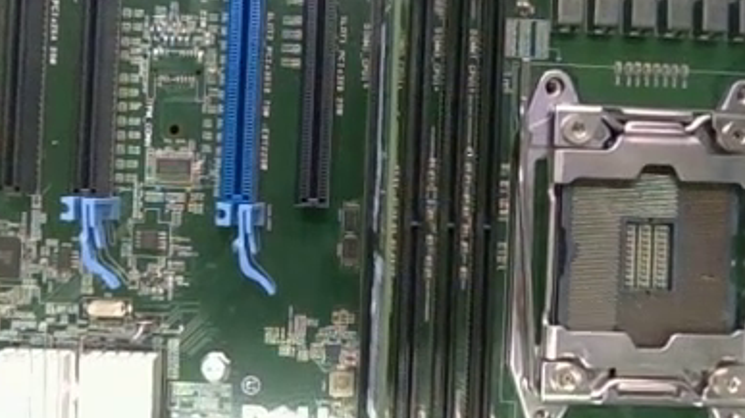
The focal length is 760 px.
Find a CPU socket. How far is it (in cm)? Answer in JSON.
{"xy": [649, 282], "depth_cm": 21.6}
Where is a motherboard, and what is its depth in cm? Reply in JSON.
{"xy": [461, 89], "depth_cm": 21.6}
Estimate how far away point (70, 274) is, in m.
0.213
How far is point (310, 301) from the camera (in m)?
0.215
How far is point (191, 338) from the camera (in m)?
0.214
